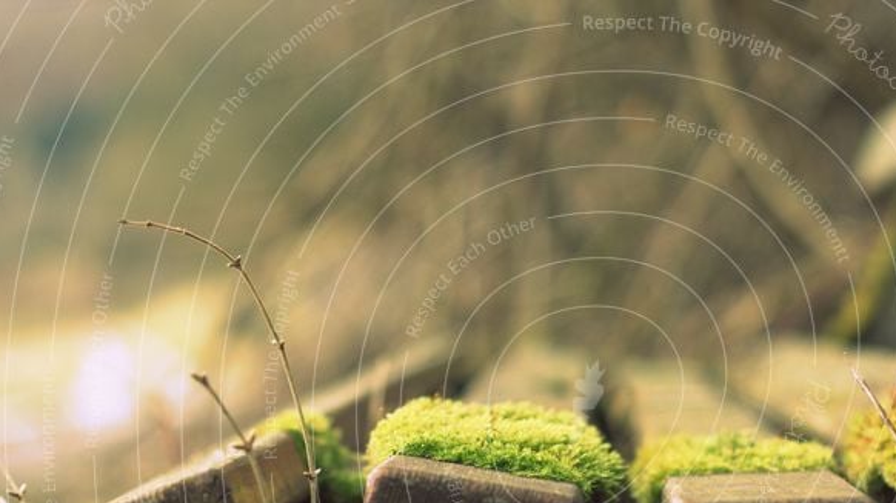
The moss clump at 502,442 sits 18.1 in from the camera.
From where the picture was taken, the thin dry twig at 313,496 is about 17.6 in away.
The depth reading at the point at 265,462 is 18.2 in.
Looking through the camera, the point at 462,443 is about 17.8 in away.
